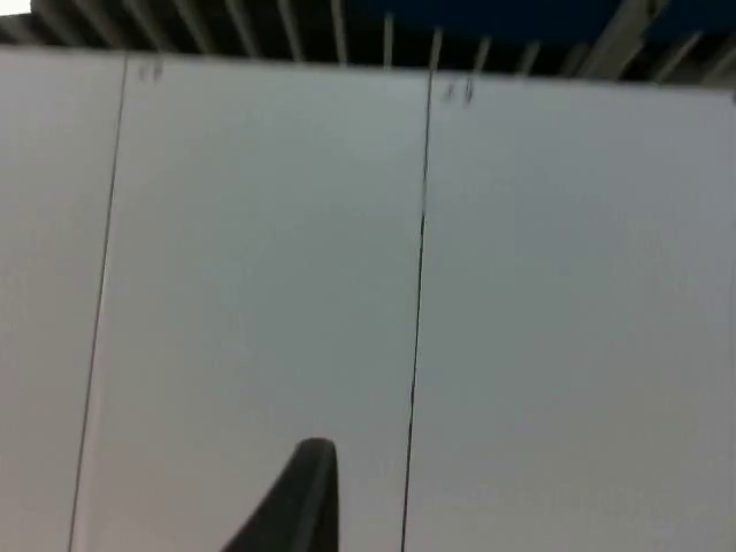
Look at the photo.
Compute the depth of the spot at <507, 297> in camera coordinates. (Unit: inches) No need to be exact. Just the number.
35
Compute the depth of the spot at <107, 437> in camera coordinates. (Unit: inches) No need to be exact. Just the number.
34
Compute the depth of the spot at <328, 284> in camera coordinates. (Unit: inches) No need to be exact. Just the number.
35
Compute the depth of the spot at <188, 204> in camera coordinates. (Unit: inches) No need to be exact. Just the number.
36
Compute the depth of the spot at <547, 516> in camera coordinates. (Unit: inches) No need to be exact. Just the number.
33
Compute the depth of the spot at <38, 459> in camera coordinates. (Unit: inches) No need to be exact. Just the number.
34
